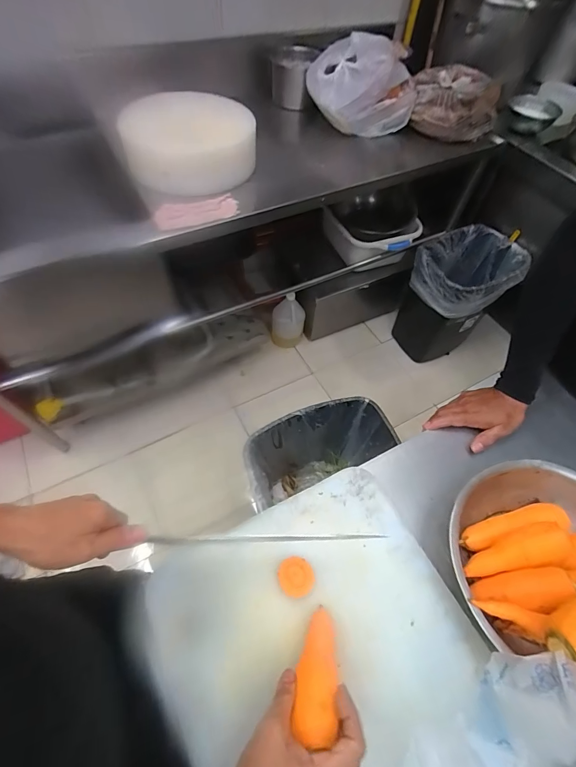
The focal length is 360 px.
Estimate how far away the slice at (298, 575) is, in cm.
46.3
